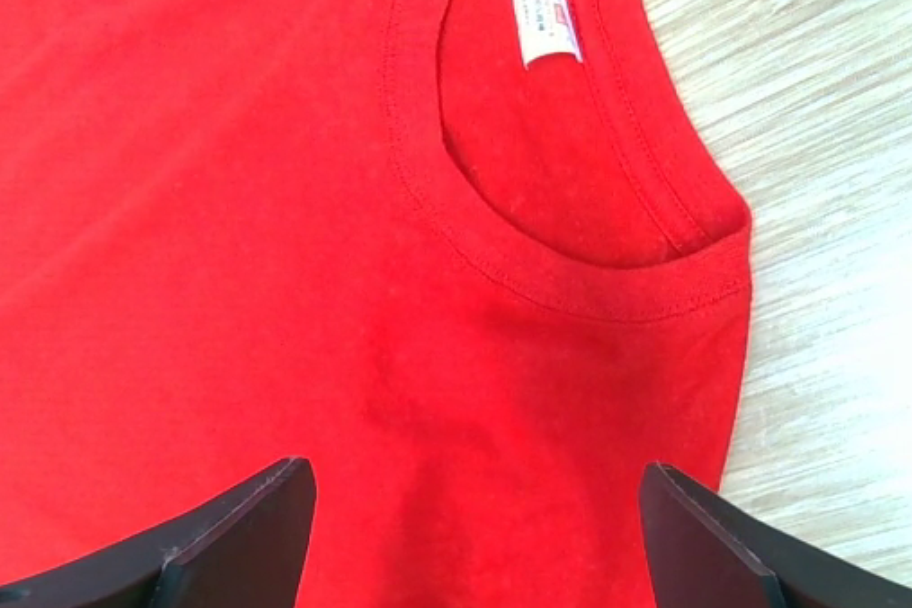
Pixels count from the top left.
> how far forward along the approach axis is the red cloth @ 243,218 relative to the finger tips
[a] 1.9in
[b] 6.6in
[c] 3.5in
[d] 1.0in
b
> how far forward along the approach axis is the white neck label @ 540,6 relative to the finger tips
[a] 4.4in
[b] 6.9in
b
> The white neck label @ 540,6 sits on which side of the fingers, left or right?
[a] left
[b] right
b
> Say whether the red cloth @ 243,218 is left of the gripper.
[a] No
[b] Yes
b
